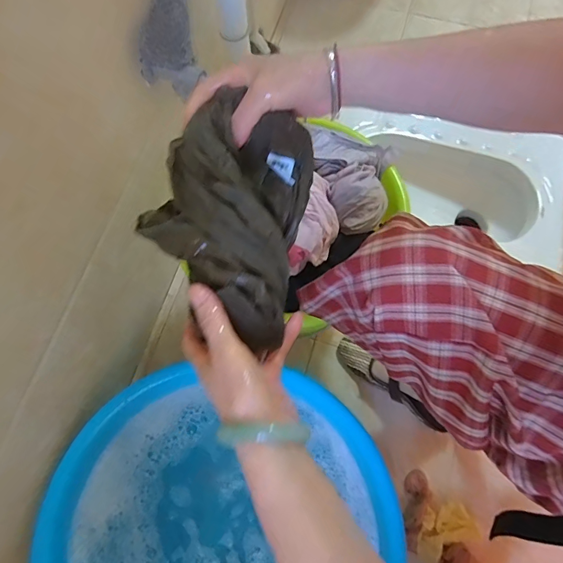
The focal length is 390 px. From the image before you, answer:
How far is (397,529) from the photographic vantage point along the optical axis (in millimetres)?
523

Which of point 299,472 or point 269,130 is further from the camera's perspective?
point 269,130

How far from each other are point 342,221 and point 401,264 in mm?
190

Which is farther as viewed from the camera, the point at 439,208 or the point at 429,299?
the point at 439,208

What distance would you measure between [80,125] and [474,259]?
45.6 cm

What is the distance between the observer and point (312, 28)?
1.01 metres

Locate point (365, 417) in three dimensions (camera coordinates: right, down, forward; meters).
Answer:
(0.158, 0.255, 0.734)

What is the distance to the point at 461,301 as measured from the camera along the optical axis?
309mm

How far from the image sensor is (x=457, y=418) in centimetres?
37.9

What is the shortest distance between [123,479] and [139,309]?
0.28 m

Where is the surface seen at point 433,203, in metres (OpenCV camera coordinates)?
(0.405, -0.208, 1.041)

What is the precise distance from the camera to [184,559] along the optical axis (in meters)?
0.56

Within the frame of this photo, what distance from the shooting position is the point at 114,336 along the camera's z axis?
670 mm

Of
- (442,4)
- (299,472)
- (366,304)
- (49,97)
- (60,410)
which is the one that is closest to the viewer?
(299,472)

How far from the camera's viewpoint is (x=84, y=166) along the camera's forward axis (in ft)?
1.57

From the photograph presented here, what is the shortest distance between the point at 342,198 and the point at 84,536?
0.61 metres

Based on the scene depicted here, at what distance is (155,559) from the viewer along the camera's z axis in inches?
22.05

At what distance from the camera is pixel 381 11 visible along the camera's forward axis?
1020 mm

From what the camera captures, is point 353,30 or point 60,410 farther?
point 353,30

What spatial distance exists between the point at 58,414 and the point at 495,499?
2.367 ft

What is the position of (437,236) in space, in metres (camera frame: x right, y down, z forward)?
(0.134, -0.038, 0.334)

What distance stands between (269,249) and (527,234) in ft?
2.63

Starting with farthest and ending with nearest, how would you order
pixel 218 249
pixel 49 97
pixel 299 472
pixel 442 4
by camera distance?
1. pixel 442 4
2. pixel 49 97
3. pixel 218 249
4. pixel 299 472
